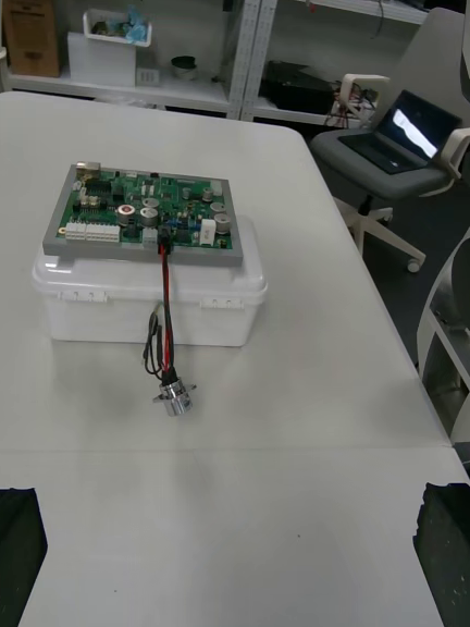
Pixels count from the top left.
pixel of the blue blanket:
No blue blanket in this image.
